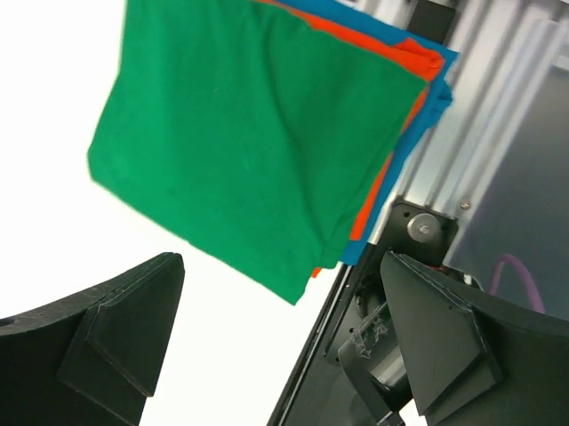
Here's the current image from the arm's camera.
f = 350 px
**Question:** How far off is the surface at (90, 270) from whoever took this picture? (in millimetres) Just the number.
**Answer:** 389

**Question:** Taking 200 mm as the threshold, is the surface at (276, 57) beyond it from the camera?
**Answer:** yes

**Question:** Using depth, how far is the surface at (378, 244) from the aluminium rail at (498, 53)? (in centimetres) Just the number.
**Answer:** 20.3

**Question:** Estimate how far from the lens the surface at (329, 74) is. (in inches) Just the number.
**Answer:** 11.2

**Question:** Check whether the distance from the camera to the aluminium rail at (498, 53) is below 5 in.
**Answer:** no

